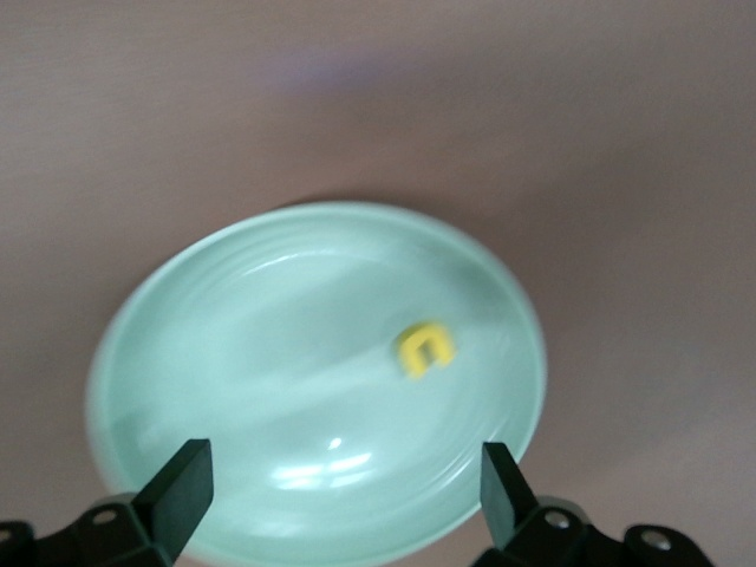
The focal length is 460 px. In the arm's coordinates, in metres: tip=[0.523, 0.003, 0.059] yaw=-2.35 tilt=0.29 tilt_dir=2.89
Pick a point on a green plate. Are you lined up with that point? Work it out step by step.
Green plate: pixel (347, 345)
Where the gripper would land: (338, 366)
Error right in the picture ≈ 0.004 m
Error up in the picture ≈ 0.011 m
Picture right, in the arm's axes = (cos(yaw), sin(yaw)) = (cos(-2.35), sin(-2.35)) = (-0.703, -0.711)
Picture up, in the arm's axes = (-sin(yaw), cos(yaw)) = (0.711, -0.703)
Move = error right × picture right + error up × picture up = 0.004 × (-0.703, -0.711) + 0.011 × (0.711, -0.703) = (0.005, -0.011) m
New position = tip + move = (0.523, 0.003) + (0.005, -0.011) = (0.528, -0.008) m
Distance to move = √(0.005² + (-0.011)²) = 0.012 m
Lined up (within 0.02 m)? 0.012 < 0.02, so yes
